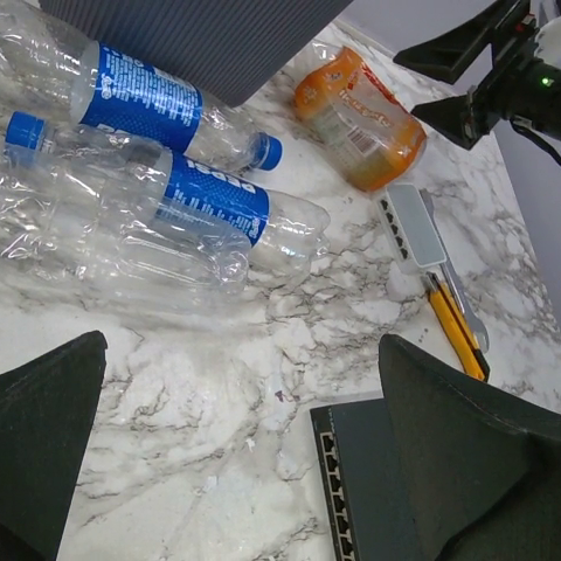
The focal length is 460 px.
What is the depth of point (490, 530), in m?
0.077
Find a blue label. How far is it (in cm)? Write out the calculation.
Location: (139, 99)
Opposite edges: (96, 85), (200, 114)
Apparent span = sqrt((200 - 96)**2 + (114 - 85)**2) = 108 px
Real span ~ 7.3 cm
Distance from the camera = focal length * real span / apparent span = 460 * 7.3 / 108 = 31.1 cm
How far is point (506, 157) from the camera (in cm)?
86.1
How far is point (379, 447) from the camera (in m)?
0.369
